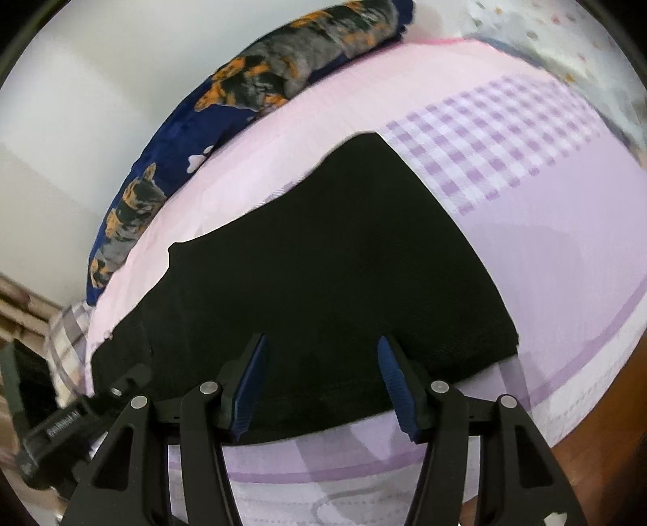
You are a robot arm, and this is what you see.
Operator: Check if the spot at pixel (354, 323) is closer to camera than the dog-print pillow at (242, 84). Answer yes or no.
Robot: yes
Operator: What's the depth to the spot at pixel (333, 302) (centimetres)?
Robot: 14.0 centimetres
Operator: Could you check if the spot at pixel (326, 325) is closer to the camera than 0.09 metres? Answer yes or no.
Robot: no
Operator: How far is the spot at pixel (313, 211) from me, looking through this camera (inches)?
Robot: 6.9 inches
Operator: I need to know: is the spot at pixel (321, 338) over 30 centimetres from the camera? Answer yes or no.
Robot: no
